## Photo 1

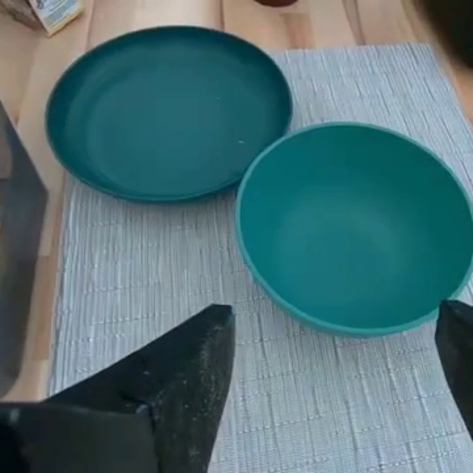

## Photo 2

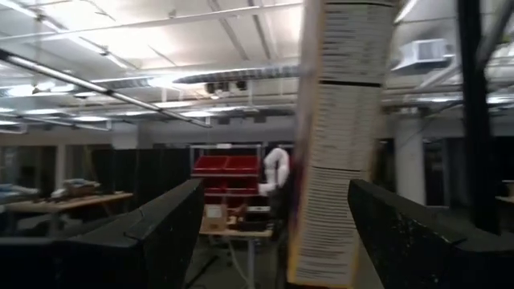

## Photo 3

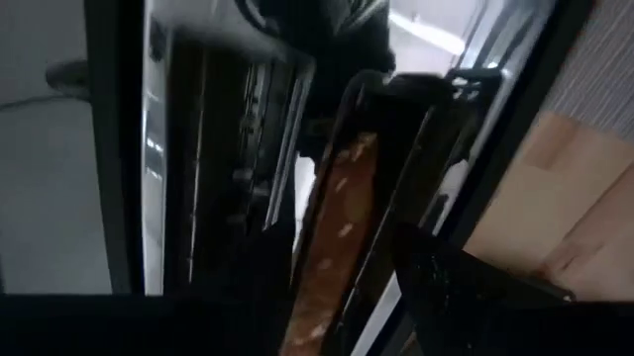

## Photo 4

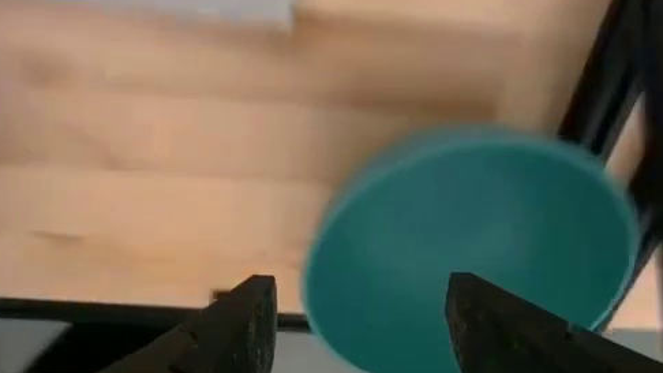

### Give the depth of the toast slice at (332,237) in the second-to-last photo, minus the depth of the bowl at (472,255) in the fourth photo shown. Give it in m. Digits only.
-0.149

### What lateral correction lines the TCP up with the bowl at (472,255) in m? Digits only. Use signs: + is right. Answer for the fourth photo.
0.073

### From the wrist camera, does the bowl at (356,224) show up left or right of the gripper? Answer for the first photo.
right

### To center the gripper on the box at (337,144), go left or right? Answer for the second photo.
right

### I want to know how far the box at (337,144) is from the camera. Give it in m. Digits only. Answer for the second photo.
0.187

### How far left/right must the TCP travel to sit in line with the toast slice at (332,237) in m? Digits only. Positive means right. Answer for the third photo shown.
-0.006

